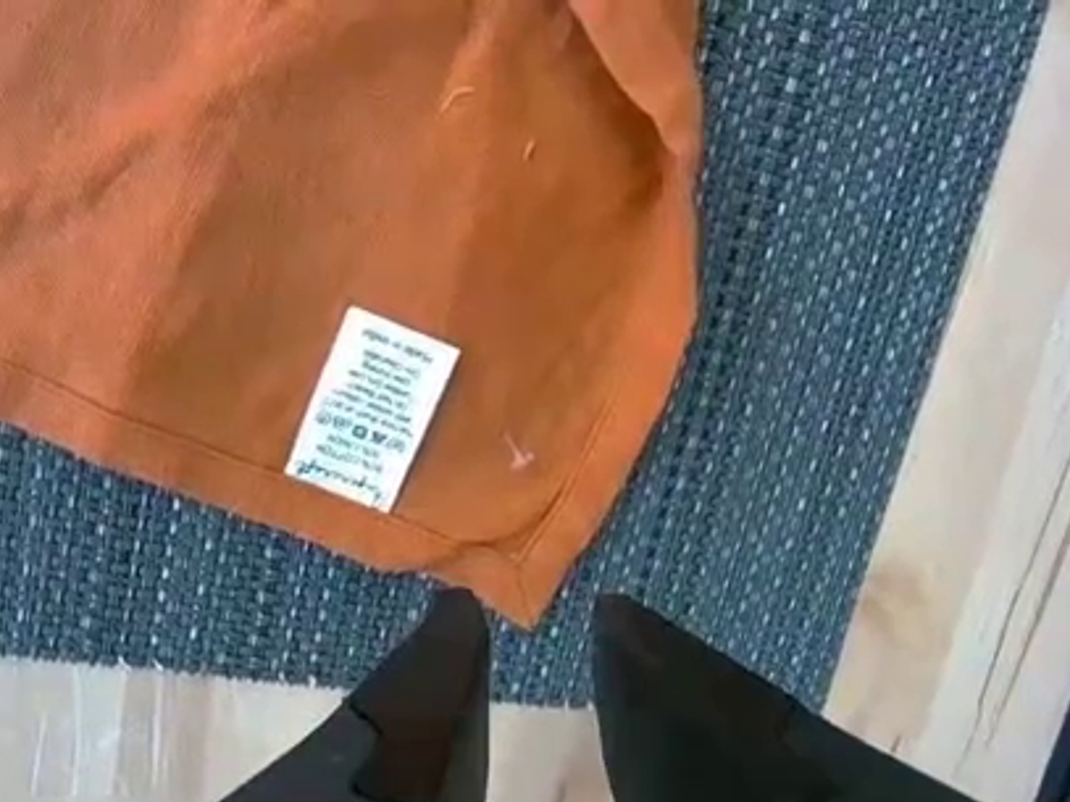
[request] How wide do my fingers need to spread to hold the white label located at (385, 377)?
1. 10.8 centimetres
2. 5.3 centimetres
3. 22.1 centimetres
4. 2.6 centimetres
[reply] 4
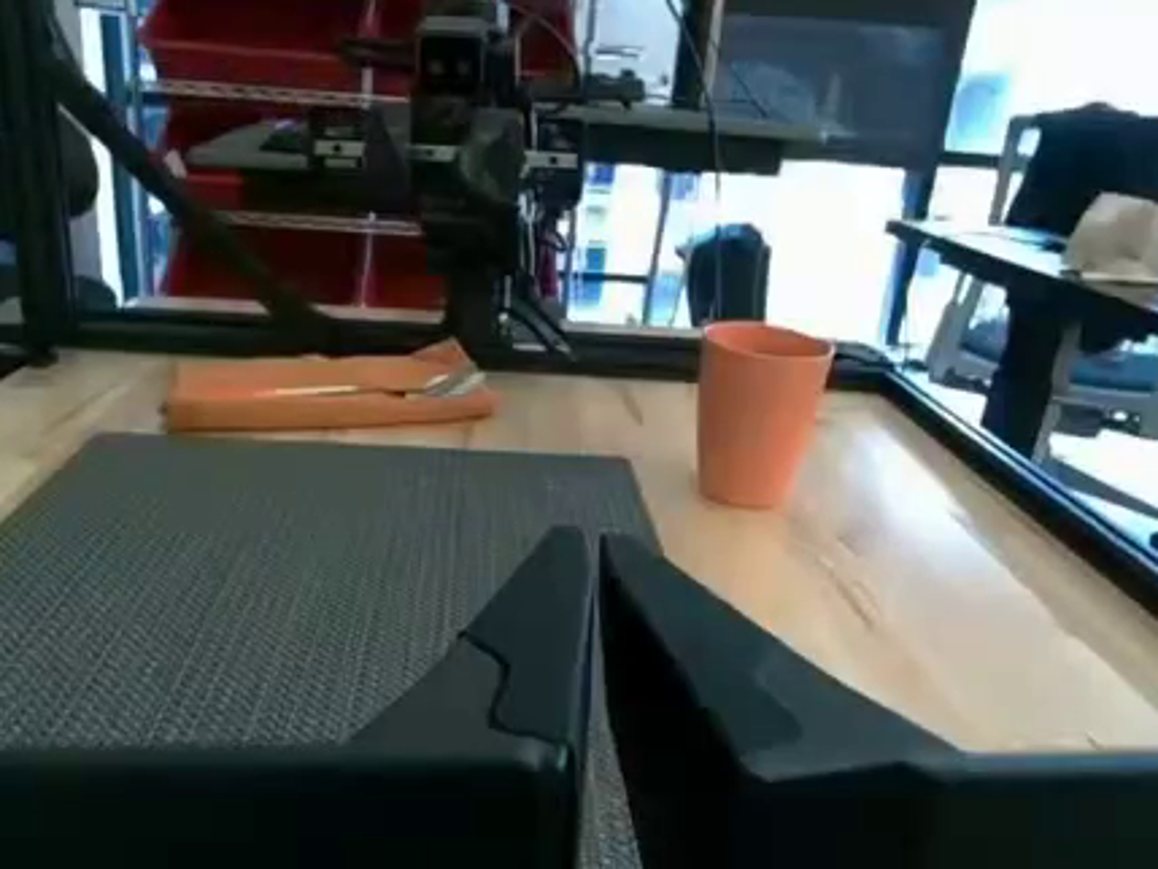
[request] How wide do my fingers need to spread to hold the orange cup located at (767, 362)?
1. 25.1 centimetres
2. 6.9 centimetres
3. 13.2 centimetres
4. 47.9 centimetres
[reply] 2
